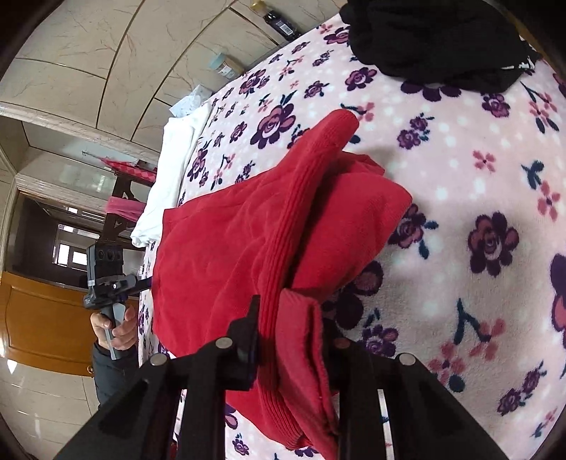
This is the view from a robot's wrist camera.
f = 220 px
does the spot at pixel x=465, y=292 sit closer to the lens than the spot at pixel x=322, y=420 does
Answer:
no
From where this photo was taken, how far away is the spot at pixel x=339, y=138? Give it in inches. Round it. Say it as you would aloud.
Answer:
four inches
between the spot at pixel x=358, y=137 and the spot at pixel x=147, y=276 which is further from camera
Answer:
the spot at pixel x=147, y=276
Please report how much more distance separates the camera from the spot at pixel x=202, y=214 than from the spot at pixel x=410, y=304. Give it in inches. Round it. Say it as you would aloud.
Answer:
five inches
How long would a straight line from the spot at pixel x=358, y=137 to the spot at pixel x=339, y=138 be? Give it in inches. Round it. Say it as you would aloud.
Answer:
three inches
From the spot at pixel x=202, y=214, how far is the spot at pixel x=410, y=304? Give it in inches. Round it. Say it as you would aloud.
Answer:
nine inches
